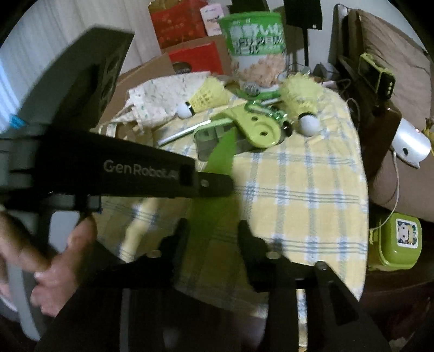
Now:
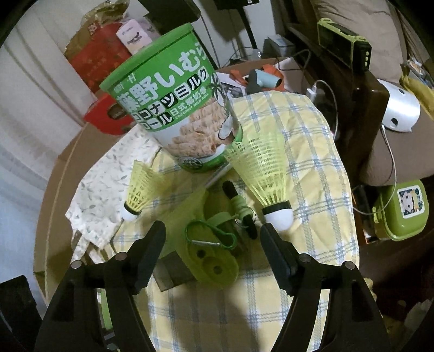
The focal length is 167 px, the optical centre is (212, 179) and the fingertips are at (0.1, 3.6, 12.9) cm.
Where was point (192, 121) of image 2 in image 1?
[267, 59]
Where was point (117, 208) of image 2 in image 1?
[172, 108]
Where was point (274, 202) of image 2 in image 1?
[307, 112]
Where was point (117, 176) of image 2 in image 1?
[179, 91]
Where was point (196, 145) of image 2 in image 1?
[262, 75]
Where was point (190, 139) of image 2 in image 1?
[262, 68]
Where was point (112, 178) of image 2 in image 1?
[175, 91]
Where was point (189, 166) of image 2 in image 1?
[249, 92]
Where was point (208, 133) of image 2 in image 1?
[272, 71]
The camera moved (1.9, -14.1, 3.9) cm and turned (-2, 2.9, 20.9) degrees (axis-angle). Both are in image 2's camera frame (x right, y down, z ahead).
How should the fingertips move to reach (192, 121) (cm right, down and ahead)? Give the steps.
Same point in image 1: (267, 59)
Lens distortion: too large to triangulate
Depth by eye ≈ 13.8 cm
Right of the camera ≈ -1.7 cm
Down from the camera ≈ -5.1 cm
Offset = (right, down, depth) − fingertips = (-1.7, -5.1, 13.8) − (0.1, 3.6, 12.9) = (-1.8, -8.7, 0.9) cm
Between the fingers? no
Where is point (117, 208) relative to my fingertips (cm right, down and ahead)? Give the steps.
Same point in image 1: (172, 108)
Lens distortion: too large to triangulate
Depth by eye ≈ 21.9 cm
Right of the camera ≈ -14.3 cm
Down from the camera ≈ 4.3 cm
Offset = (right, down, depth) − fingertips = (-14.3, 4.3, 21.9) − (0.1, 3.6, 12.9) = (-14.4, 0.7, 9.0) cm
Between the fingers? no
